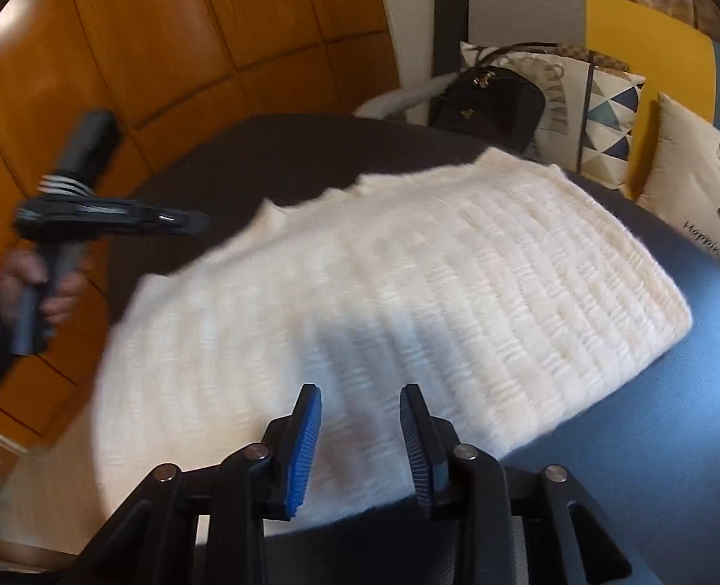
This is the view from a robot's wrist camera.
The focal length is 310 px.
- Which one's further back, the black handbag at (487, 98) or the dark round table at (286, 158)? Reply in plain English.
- That would be the black handbag.
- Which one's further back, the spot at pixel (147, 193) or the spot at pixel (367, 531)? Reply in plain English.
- That would be the spot at pixel (147, 193).
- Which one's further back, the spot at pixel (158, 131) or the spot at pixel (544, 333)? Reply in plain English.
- That would be the spot at pixel (158, 131).
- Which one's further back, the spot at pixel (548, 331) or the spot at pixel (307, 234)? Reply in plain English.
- That would be the spot at pixel (307, 234).
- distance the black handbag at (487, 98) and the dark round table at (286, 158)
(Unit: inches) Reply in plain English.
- Best guess: 18.3 inches.
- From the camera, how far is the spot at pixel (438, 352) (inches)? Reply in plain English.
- That's 5.6 inches.
